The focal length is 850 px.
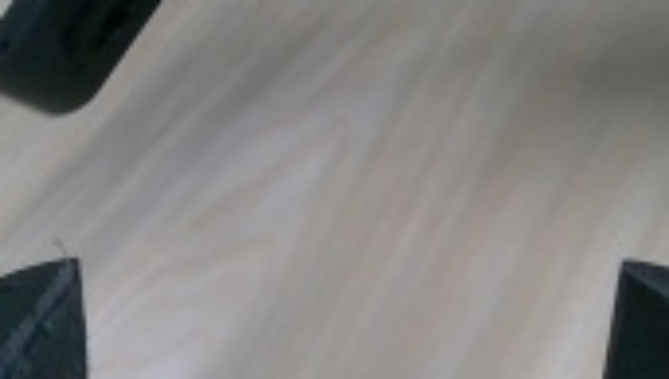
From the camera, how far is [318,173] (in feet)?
0.926

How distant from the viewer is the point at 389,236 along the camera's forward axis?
267mm

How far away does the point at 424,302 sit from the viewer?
25.1 centimetres

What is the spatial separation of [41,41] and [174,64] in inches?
6.13

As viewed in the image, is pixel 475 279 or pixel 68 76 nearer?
pixel 68 76

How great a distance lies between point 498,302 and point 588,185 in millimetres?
58

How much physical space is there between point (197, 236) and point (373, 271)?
2.20 inches

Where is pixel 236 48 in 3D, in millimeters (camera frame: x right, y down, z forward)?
(-37, -52, 321)

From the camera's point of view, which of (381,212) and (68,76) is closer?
(68,76)

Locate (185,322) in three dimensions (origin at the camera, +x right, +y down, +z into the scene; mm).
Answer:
(-44, 39, 244)

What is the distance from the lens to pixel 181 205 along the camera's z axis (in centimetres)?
27.2

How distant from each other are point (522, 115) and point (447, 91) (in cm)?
2.7

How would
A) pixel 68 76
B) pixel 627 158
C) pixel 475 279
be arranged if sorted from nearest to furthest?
pixel 68 76, pixel 475 279, pixel 627 158

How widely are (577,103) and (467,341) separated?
0.353ft

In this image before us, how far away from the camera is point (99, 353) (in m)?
0.236

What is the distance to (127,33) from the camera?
6.65 inches

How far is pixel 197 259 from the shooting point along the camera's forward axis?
0.258 metres

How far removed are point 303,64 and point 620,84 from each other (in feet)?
0.372

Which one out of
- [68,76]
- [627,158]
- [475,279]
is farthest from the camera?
[627,158]

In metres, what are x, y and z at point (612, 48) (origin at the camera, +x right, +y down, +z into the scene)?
(0.102, -0.051, 0.327)

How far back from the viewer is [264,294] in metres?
0.251

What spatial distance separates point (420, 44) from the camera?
1.066 feet
